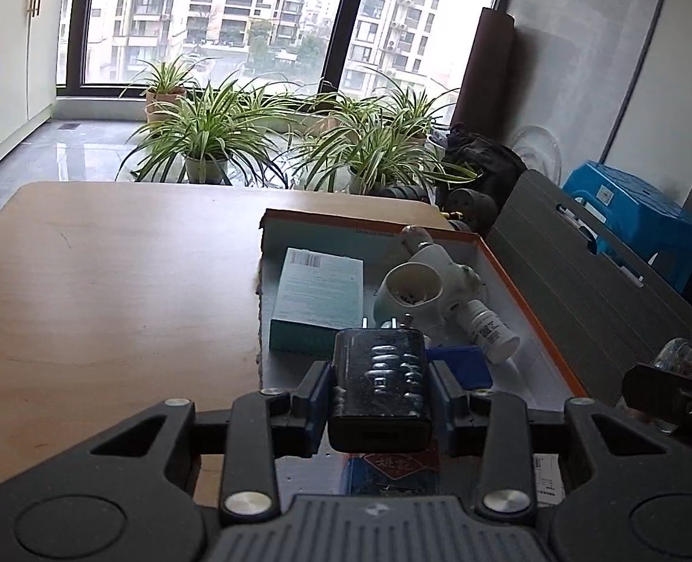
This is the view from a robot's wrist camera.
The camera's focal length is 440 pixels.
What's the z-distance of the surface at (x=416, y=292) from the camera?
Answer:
The surface at (x=416, y=292) appears at a camera distance of 339 millimetres.
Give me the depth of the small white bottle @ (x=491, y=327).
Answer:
The camera sees the small white bottle @ (x=491, y=327) at a depth of 351 millimetres.
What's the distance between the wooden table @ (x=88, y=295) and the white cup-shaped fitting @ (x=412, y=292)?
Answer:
A string stretched from the wooden table @ (x=88, y=295) to the white cup-shaped fitting @ (x=412, y=292) would measure 268 millimetres.
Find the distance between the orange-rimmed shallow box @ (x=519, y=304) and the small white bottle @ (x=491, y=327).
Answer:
Measured point to point, the orange-rimmed shallow box @ (x=519, y=304) and the small white bottle @ (x=491, y=327) are 42 millimetres apart.
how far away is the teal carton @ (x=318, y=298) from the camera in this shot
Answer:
The camera is separated from the teal carton @ (x=318, y=298) by 335 millimetres.
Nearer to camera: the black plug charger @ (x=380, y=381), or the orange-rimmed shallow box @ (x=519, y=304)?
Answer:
Between the black plug charger @ (x=380, y=381) and the orange-rimmed shallow box @ (x=519, y=304), the one more in the foreground is the black plug charger.
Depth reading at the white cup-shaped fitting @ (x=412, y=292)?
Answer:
The camera sees the white cup-shaped fitting @ (x=412, y=292) at a depth of 338 millimetres.
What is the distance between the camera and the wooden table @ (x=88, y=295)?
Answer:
The estimated depth of the wooden table @ (x=88, y=295) from the camera is 324 millimetres.
